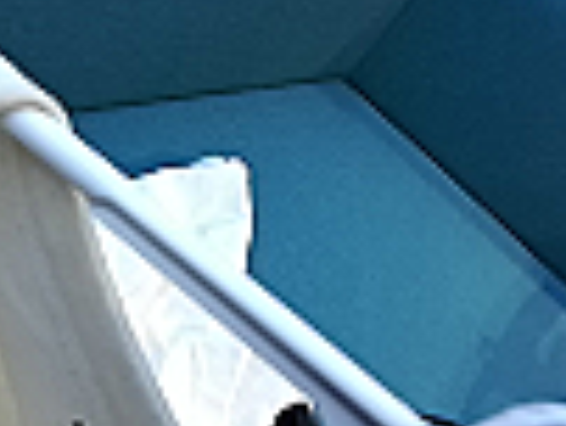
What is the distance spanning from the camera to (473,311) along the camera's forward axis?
0.732 metres

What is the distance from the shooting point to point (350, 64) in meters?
0.791

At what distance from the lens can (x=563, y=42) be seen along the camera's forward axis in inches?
27.00

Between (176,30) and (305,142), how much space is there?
0.250m

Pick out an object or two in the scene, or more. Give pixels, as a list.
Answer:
- hanger [221, 288]

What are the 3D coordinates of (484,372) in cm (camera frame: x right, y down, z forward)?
(27.4, 21.8, 69.3)

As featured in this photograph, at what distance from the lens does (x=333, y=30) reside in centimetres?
68.3

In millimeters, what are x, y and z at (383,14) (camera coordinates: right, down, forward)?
(142, -282, 717)

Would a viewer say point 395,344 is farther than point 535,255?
No

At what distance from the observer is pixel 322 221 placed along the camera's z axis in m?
0.656

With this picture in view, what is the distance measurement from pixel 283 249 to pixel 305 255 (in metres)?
0.032

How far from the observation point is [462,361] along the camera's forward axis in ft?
2.232

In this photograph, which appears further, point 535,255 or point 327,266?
point 535,255

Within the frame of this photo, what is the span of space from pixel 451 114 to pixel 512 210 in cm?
19.7

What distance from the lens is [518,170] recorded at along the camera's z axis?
0.804m

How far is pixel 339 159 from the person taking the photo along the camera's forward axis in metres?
0.722

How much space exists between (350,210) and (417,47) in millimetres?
272
